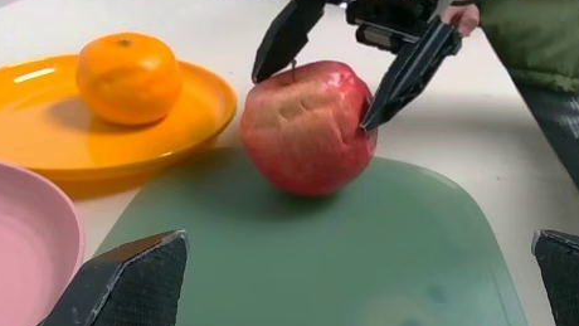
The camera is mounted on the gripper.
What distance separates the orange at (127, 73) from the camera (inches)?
13.1in.
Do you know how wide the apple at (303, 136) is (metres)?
0.068m.
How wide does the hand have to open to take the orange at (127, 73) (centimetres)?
7.1cm.
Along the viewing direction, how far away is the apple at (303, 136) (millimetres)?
259mm.
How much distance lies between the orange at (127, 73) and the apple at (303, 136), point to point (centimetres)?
15.1cm.
